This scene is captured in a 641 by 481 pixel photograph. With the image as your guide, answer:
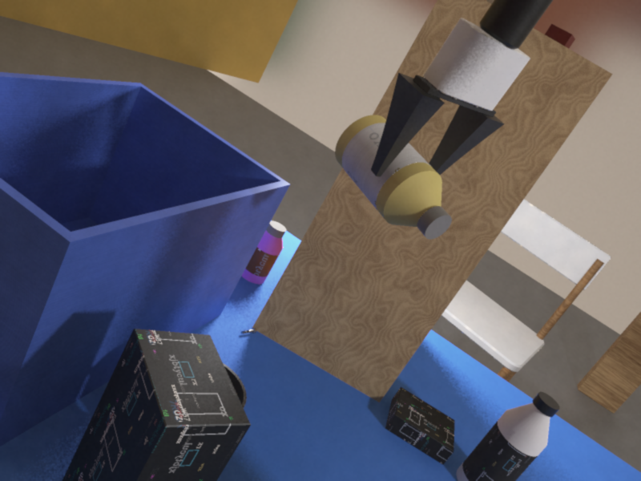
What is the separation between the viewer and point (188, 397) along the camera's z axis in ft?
1.340

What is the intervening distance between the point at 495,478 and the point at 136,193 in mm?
615

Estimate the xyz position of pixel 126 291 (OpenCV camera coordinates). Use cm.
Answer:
(-17.6, 4.6, 53.7)

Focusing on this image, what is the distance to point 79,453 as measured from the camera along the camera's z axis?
48.3 cm

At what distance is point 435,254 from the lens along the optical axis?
0.764 metres

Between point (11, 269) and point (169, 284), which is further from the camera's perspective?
point (169, 284)

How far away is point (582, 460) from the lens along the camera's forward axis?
1.003 meters

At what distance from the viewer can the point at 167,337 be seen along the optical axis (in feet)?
1.480

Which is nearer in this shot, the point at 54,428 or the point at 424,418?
the point at 54,428

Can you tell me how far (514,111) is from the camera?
69.3 centimetres

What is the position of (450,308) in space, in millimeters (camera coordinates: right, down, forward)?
(444, 231, 2009)

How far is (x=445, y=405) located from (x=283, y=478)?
0.384 metres

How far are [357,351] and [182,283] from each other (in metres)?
0.297

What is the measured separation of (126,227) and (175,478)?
0.635 feet

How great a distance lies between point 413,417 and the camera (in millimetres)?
806

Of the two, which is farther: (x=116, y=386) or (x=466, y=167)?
(x=466, y=167)

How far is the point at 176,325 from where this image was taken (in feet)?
2.320

